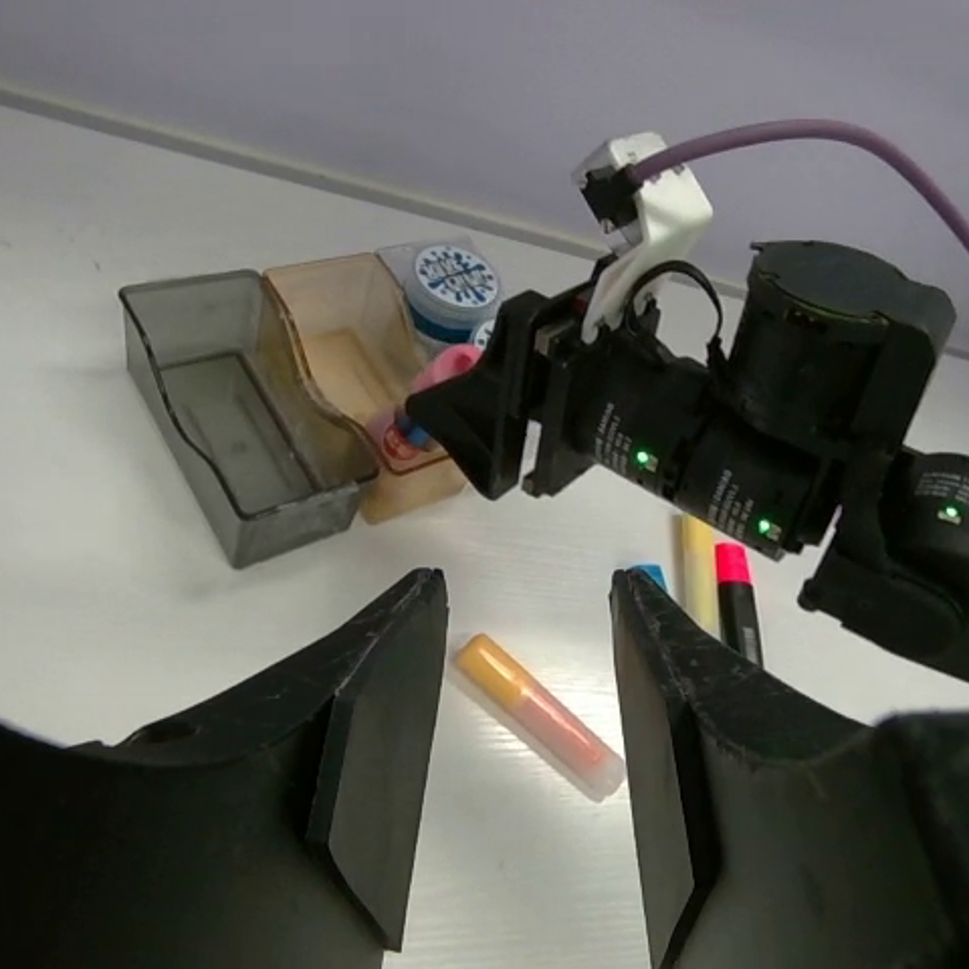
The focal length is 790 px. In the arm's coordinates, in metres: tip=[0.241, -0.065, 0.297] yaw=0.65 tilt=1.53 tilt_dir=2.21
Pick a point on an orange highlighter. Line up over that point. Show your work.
Orange highlighter: pixel (507, 685)
Where the gripper would land: (303, 879)
Error right in the image ~ 0.090 m
Error up in the image ~ 0.106 m
Image right, in the arm's axes = (cos(yaw), sin(yaw)) = (cos(0.65), sin(0.65)) = (0.796, 0.605)
Image up, in the arm's axes = (-sin(yaw), cos(yaw)) = (-0.605, 0.796)
Move = error right * image right + error up * image up = 0.090 * (0.796, 0.605) + 0.106 * (-0.605, 0.796) = (0.008, 0.139) m
New position = tip + move = (0.241, -0.065) + (0.008, 0.139) = (0.249, 0.074) m
Distance to move = sqrt(0.008**2 + 0.139**2) = 0.139 m
Lined up already (within 0.02 m)? 0.139 >= 0.02, so no
